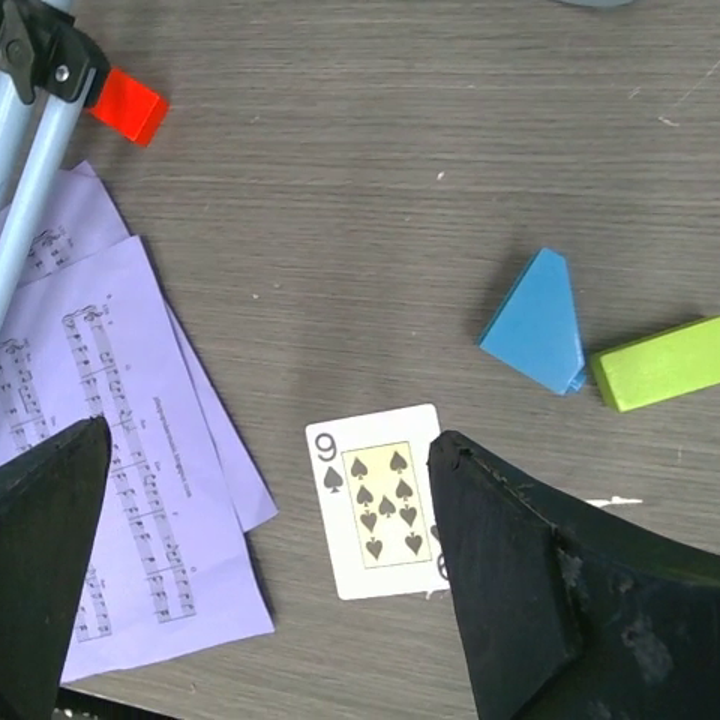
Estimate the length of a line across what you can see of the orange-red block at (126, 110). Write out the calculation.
True size ≈ 2.5 cm
Endpoints: (115, 128), (143, 86)
Size in the image = √((143 − 115)² + (128 − 86)²) = 50 px
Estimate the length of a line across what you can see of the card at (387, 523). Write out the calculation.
True size ≈ 8.7 cm
Endpoints: (369, 414), (400, 593)
Size in the image = √((400 − 369)² + (593 − 414)²) = 182 px
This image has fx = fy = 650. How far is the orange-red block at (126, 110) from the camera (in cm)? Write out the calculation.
Distance = focal length × true size ÷ size in the image = 650 × 2.5 ÷ 50 = 32.5 cm
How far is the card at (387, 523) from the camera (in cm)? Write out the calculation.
Distance = focal length × true size ÷ size in the image = 650 × 8.7 ÷ 182 = 31.1 cm
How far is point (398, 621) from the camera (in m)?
0.31
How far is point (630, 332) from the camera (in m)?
0.28
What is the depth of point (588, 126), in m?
0.28
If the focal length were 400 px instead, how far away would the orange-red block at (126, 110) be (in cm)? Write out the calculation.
Distance = focal length × true size ÷ size in the image = 400 × 2.5 ÷ 50 = 20.0 cm
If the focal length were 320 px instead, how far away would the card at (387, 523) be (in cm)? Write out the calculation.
Distance = focal length × true size ÷ size in the image = 320 × 8.7 ÷ 182 = 15.3 cm
